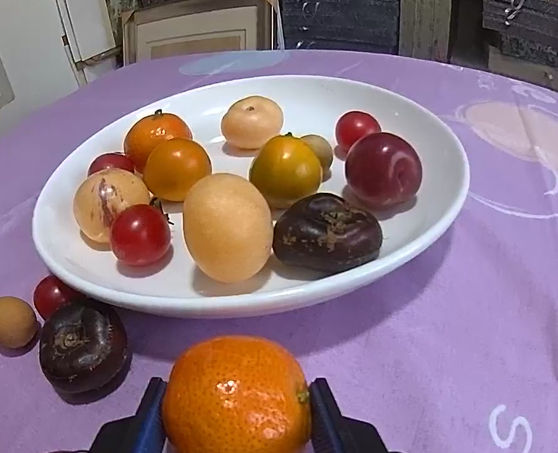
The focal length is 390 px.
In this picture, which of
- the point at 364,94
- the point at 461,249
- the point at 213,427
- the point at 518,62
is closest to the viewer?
the point at 213,427

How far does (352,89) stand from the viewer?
29.5 cm

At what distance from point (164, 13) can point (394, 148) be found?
55.54 inches

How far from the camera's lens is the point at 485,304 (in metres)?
0.165

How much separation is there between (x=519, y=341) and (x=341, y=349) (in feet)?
0.275

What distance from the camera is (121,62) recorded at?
1484mm

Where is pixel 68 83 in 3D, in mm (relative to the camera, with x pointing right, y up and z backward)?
(-786, 591, -1287)

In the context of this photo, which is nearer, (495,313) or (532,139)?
(495,313)

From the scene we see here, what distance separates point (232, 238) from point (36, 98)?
1.439m

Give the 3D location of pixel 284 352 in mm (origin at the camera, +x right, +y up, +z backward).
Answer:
(2, -37, -113)

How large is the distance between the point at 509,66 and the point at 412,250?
3.814 ft

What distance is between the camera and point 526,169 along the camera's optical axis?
0.858ft

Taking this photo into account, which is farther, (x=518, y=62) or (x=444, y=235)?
(x=518, y=62)

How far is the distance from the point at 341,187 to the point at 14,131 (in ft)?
1.730

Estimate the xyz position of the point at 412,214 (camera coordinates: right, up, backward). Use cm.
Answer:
(6.9, 0.8, -19.5)

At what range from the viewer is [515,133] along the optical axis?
0.315 meters

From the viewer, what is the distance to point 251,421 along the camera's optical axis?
0.092 meters

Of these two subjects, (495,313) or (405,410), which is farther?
(495,313)

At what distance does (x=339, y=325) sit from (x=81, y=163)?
8.33 inches

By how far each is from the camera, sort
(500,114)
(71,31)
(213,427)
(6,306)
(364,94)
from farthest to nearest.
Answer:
(71,31) > (500,114) > (364,94) > (6,306) > (213,427)

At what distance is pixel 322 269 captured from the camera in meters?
0.161

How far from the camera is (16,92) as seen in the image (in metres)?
1.111

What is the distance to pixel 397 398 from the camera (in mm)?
133
